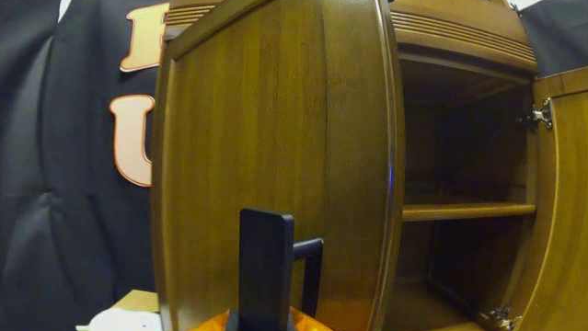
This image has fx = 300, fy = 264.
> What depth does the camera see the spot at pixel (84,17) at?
81.5 cm
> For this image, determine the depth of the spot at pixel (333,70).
15.2 cm
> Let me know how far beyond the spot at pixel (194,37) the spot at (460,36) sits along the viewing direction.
5.6 cm
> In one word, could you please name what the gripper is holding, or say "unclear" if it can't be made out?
Unclear
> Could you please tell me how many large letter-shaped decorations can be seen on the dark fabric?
Two
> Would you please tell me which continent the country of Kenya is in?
Kenya is in Africa.
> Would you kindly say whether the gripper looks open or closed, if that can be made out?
It's unclear from this view
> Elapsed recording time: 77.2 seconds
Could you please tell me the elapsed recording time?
77.2 seconds
